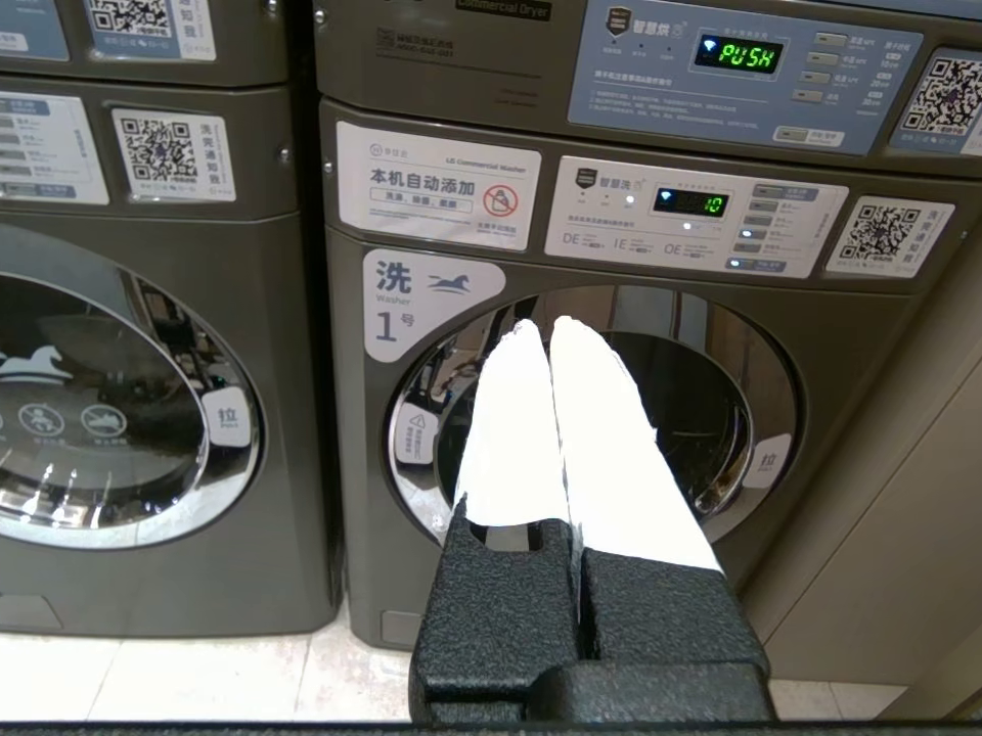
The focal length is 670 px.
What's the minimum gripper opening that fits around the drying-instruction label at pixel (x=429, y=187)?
Close to 0.100 m.
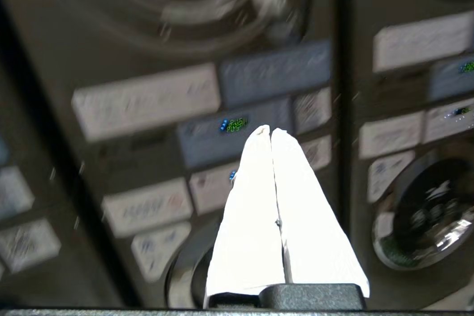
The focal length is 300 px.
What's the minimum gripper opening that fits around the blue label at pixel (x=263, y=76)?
Close to 0.097 m.
